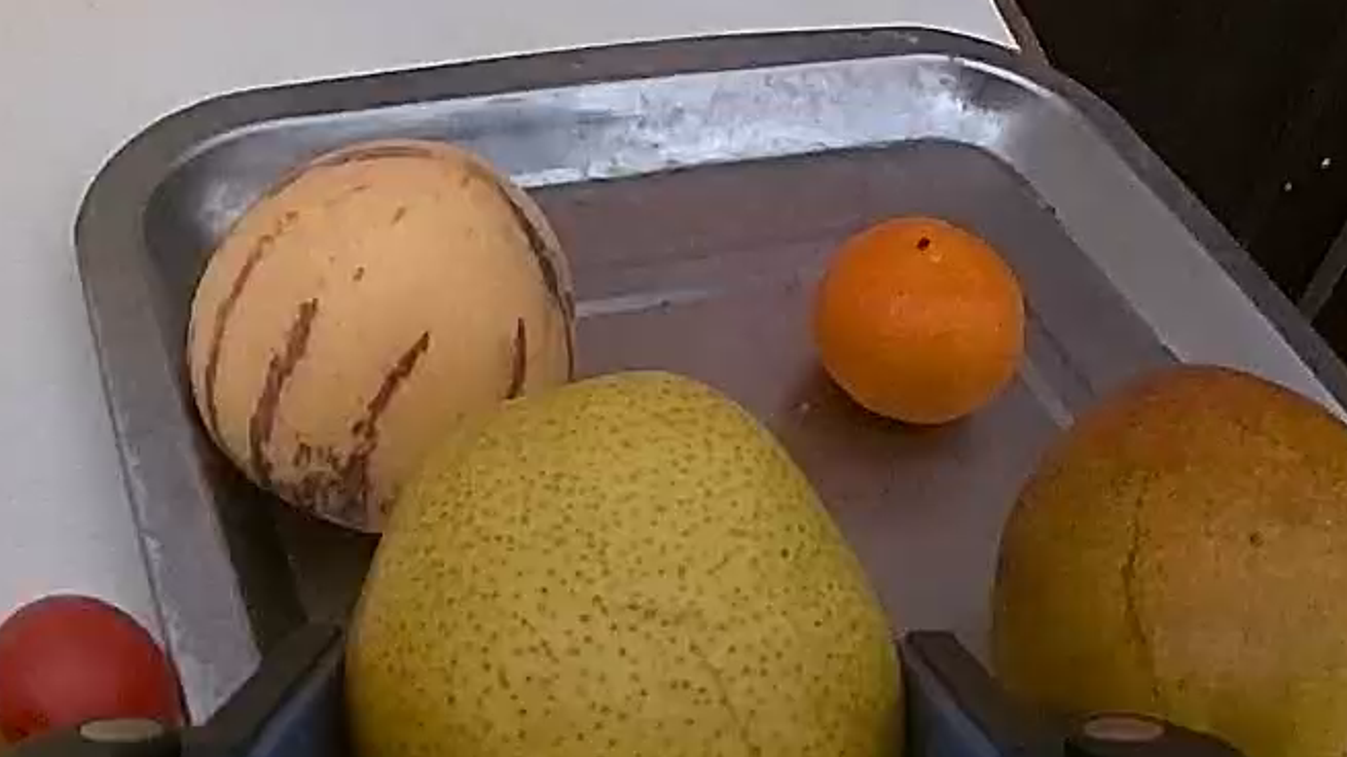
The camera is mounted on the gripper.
Question: To move the view from the small orange located at (916, 321) over to the greenish-yellow mango, should the camera pan left or right?
Answer: left

Question: If the rule is 'grab the small orange located at (916, 321) unless it is closer to the camera than the greenish-yellow mango', should the small orange located at (916, 321) be grabbed?
Answer: yes

Question: If the small orange located at (916, 321) and the greenish-yellow mango swapped places, would the small orange located at (916, 321) end up closer to the camera than it is now?
Answer: yes

Question: Moving the red cherry tomato located at (79, 669) the least distance sideways to touch a side border, which border, left or right, would it touch?
Answer: left

